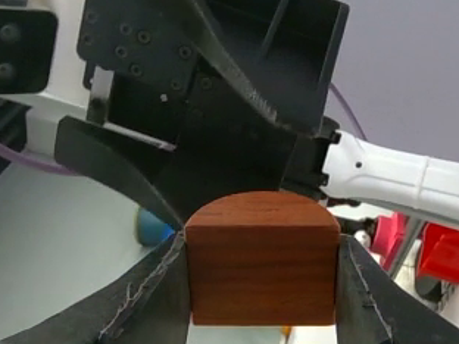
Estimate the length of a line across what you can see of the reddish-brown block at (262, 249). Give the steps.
Physical size ~ 3.1 cm
Endpoints: (262, 193), (262, 325)
Size in pixels = 325 - 193 = 132 px
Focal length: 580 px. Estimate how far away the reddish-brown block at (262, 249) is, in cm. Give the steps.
Depth = focal length * physical size / size in pixels = 580 * 3.1 / 132 = 13.6 cm
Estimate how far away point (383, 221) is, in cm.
150.9
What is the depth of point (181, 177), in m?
0.24
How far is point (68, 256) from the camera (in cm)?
365.1
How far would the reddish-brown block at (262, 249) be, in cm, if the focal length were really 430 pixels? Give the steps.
Depth = focal length * physical size / size in pixels = 430 * 3.1 / 132 = 10.1 cm
